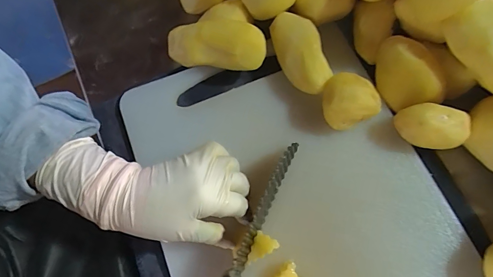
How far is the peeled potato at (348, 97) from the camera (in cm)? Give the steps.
Edge pixels: (322, 101), (381, 101)
Real span: about 6.1 cm
Apparent span = 381 - 322 = 59 px
Focal length: about 340 px
Depth = focal length * real span / apparent span = 340 * 6.1 / 59 = 35.2 cm
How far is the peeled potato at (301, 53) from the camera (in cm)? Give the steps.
Edge pixels: (286, 12), (315, 94)
Real span: about 9.6 cm
Apparent span = sqrt((315 - 286)^2 + (94 - 12)^2) = 87 px
Depth = focal length * real span / apparent span = 340 * 9.6 / 87 = 37.5 cm
